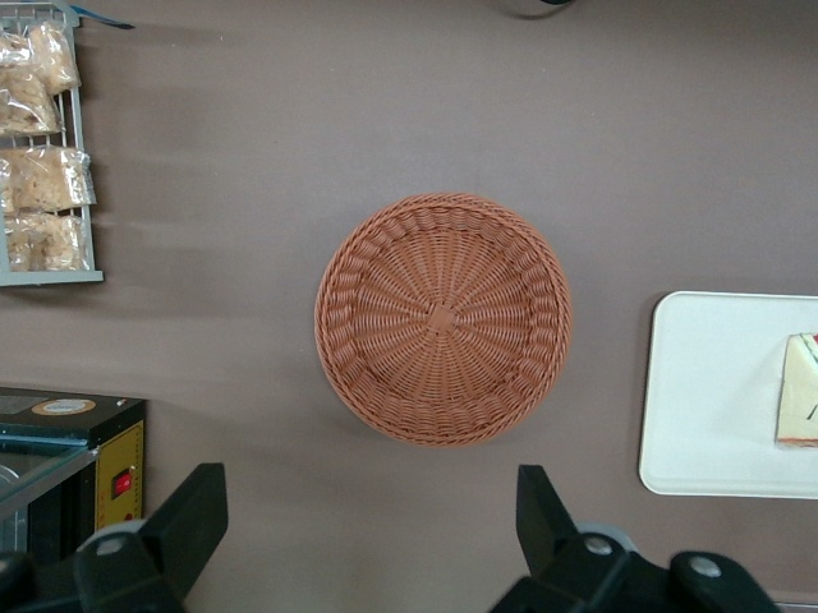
Does the basket at x=442, y=321 appear on the left or right relative to the tool tip?
(A) right (B) left

A

How far is the basket at x=442, y=321 from me, looking through this camera?
(A) 608 mm (B) 365 mm (C) 1012 mm (D) 1686 mm

A

